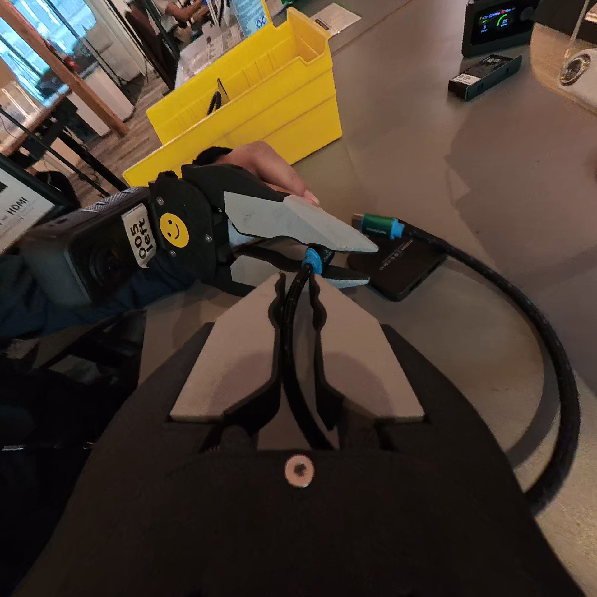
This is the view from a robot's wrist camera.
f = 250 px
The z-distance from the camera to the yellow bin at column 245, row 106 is 28.1cm.
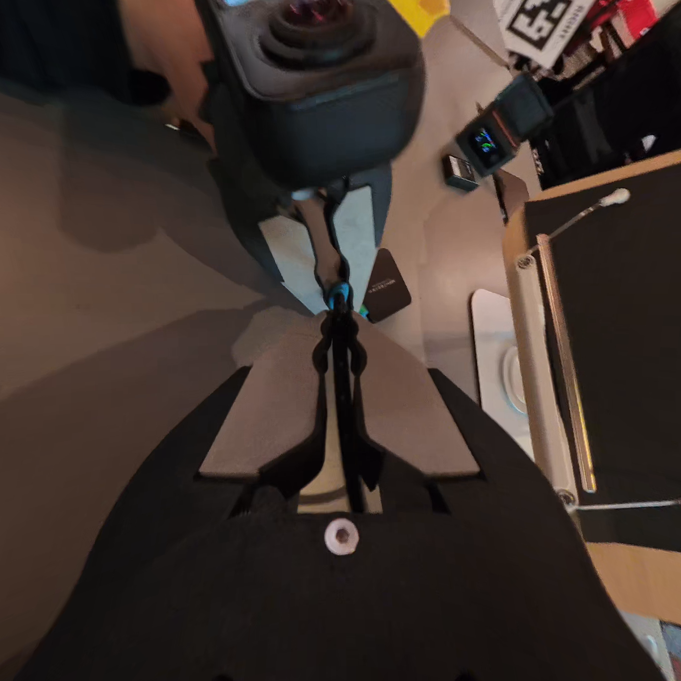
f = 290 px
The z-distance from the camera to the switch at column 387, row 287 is 27.0cm.
